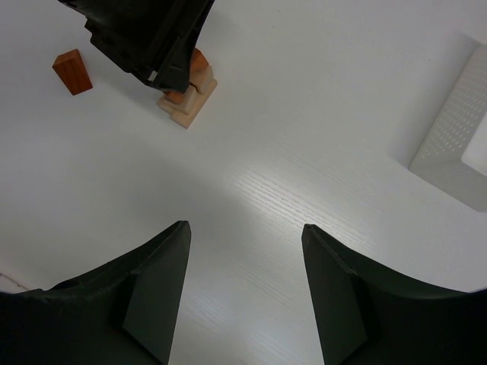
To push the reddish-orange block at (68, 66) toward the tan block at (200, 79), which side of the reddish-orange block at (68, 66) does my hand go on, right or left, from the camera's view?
left
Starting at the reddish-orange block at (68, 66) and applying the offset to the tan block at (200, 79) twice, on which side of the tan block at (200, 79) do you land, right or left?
right
